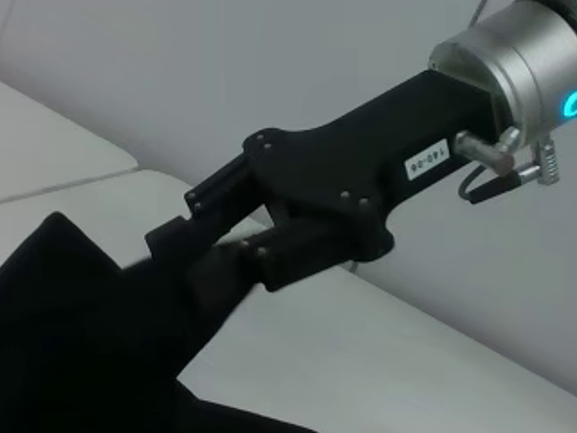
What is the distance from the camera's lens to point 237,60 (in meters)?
0.942

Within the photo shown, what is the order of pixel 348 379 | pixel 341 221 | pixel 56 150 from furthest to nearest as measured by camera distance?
pixel 56 150 → pixel 348 379 → pixel 341 221

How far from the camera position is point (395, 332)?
33.16 inches

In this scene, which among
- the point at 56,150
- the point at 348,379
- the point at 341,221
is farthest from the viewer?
the point at 56,150

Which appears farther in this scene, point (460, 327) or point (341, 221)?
point (460, 327)

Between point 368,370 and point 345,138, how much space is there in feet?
1.059

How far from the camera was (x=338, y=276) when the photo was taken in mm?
908

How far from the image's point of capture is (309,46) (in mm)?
920

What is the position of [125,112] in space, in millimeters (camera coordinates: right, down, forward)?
(-147, -93, 981)

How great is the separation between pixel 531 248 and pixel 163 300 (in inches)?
20.18

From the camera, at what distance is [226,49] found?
943mm

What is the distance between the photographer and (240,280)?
441 millimetres

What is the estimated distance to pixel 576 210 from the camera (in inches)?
34.64

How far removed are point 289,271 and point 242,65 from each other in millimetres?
530

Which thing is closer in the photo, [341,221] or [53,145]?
[341,221]

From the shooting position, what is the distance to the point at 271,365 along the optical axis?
684 mm

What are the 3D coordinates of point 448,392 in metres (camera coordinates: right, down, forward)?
(0.111, 0.123, 0.773)

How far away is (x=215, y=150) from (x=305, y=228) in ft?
1.757

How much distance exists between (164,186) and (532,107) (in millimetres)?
513

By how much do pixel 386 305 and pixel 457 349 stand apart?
0.066 meters

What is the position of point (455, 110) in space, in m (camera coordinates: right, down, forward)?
(0.069, -0.044, 0.454)

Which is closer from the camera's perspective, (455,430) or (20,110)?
(455,430)

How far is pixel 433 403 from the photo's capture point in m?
0.743
